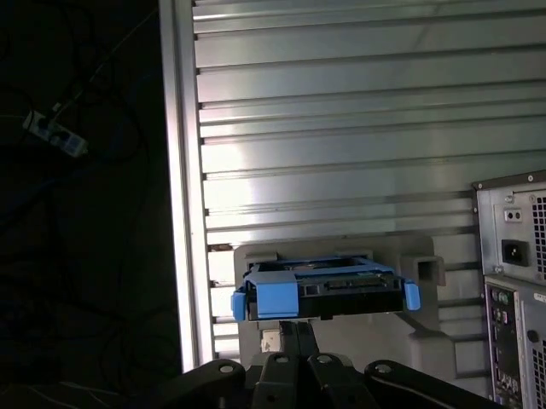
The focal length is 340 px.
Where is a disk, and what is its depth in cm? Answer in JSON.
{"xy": [342, 286], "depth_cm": 21.7}
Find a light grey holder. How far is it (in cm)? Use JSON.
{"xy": [426, 256], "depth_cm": 33.1}
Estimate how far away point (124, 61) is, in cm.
122.6
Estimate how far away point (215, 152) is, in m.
0.376
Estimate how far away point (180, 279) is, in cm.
37.3
